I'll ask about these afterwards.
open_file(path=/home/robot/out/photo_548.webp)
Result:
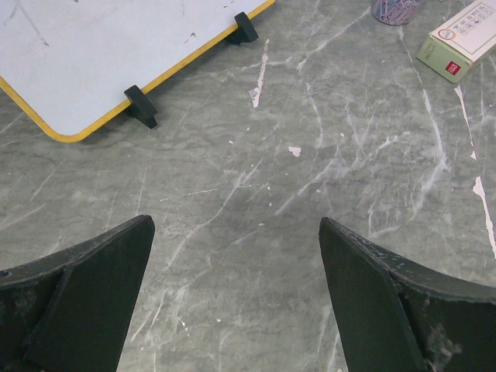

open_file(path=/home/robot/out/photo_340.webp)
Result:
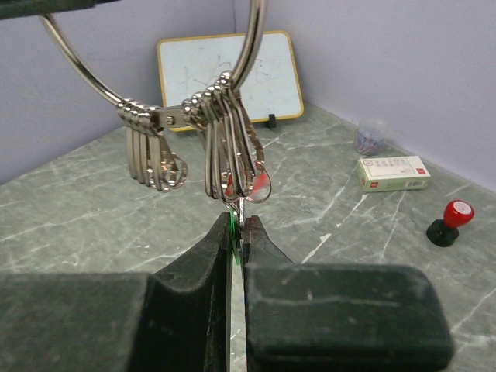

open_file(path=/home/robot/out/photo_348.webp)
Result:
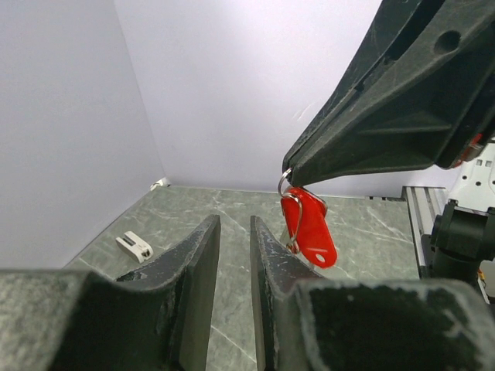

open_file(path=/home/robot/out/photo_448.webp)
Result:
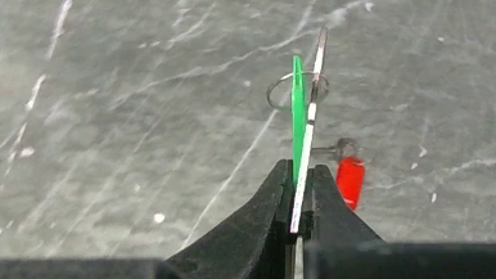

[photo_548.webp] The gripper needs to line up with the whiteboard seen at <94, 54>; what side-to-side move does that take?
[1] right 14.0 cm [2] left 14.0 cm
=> 2
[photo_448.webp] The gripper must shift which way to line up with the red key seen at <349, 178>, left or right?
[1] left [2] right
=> 2
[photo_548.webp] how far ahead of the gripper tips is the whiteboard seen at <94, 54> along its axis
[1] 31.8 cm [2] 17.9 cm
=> 2
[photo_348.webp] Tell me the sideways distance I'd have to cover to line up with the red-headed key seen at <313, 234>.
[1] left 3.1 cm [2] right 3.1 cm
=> 2
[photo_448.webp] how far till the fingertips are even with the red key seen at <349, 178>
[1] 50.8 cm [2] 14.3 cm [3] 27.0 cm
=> 2
